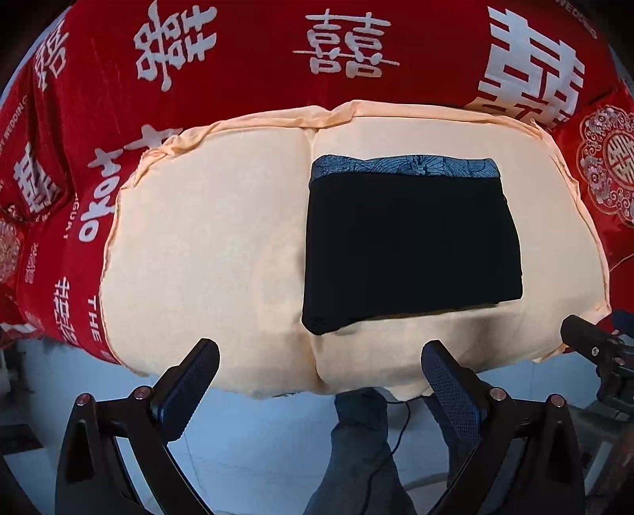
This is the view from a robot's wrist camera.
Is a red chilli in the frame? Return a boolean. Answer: False
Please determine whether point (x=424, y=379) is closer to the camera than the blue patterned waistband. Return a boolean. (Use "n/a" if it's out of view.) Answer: False
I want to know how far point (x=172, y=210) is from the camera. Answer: 379 mm
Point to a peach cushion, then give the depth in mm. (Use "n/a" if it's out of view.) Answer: (x=205, y=237), 359 mm
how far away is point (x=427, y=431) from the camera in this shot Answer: 696 mm
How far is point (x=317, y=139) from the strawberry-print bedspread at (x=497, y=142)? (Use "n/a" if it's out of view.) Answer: n/a
